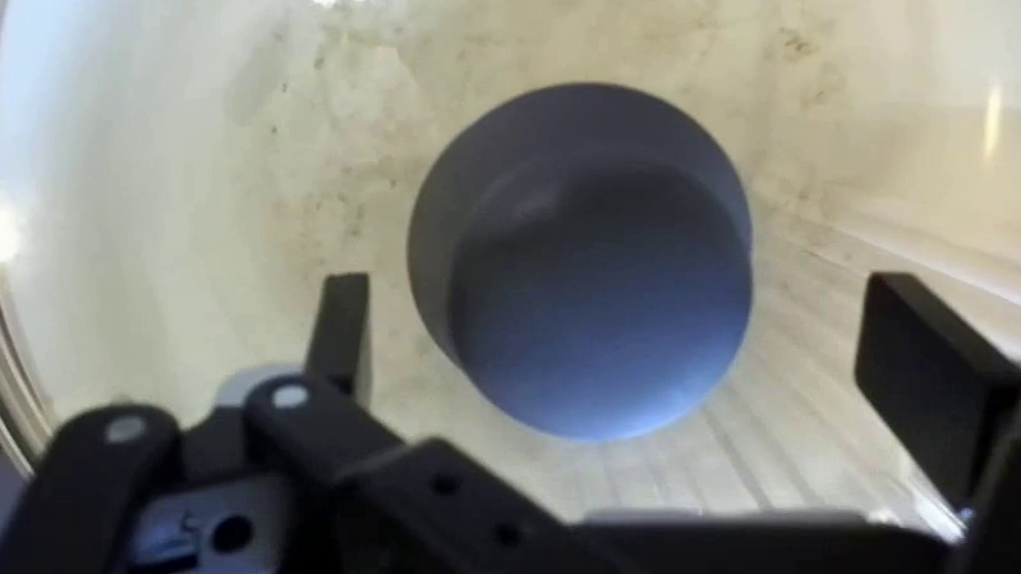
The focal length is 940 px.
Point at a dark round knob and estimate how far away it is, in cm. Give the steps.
Position in the image: (602, 311)
Edge pixels: (580, 83), (580, 440)
Size in pixels = 440 - 83 = 357 px
True size: about 6.1 cm
Distance = focal length * true size / size in pixels = 940 * 6.1 / 357 = 16.1 cm
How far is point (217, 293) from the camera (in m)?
0.27
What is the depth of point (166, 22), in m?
0.24
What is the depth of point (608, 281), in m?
0.15
